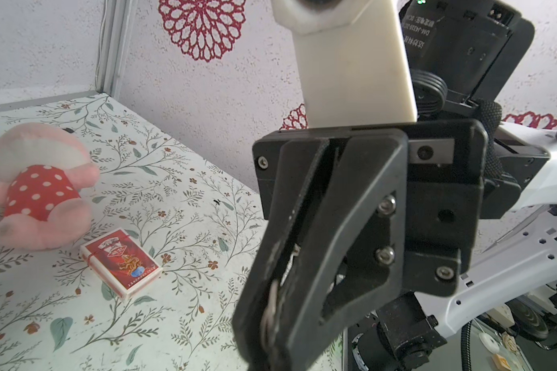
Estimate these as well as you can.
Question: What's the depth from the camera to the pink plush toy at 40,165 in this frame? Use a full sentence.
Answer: The distance from the camera to the pink plush toy at 40,165 is 13.9 inches.

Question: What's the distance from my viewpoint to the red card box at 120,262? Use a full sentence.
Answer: The distance from the camera to the red card box at 120,262 is 14.2 inches.

